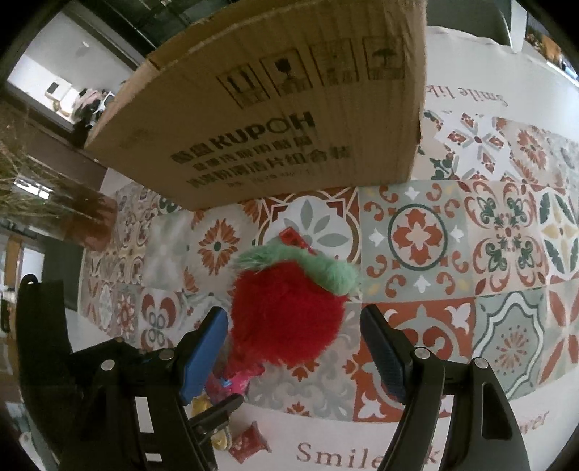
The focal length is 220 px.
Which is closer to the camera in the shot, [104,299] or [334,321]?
[334,321]

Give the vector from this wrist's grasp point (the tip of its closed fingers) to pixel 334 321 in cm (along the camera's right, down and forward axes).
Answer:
(2.2, 0.4, -1.1)

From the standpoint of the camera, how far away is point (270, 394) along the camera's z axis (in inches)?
6.40

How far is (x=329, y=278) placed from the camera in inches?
4.33

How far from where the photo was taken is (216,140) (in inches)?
4.71

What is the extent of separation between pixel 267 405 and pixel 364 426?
0.280 ft

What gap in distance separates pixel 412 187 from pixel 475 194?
0.201 feet

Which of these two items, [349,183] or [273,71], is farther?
[349,183]

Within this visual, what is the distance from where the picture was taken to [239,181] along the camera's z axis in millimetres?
173

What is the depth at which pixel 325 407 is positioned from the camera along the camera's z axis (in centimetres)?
14.5

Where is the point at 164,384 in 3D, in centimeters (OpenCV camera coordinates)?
(-4.4, 4.6, 5.6)

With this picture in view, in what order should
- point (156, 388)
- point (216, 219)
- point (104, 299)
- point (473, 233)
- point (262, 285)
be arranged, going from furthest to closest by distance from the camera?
point (104, 299) → point (216, 219) → point (473, 233) → point (262, 285) → point (156, 388)

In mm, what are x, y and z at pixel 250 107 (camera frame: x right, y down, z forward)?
(-21, -71, 95)

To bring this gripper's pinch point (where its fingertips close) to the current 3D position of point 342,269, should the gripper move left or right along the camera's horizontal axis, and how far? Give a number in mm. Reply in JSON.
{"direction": "right", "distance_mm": 24}

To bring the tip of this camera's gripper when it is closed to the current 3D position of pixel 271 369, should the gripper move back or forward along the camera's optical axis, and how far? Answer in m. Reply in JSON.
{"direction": "forward", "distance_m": 0.039}

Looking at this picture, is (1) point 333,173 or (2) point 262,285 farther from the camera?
(1) point 333,173

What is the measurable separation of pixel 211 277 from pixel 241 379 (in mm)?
103

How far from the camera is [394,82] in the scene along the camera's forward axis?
71mm

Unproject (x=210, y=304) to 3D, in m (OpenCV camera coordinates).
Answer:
(-0.081, 0.054, 0.204)

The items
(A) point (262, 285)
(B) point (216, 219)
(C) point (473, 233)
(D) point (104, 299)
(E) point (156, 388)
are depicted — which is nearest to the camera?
(E) point (156, 388)

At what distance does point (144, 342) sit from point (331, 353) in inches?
9.58

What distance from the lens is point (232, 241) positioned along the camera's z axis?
8.33 inches

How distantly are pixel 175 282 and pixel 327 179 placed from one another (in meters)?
0.195

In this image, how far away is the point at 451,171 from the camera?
0.153 metres

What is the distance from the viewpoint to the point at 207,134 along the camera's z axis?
114mm

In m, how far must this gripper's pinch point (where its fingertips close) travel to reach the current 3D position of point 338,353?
0.059

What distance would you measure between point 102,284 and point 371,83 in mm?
485
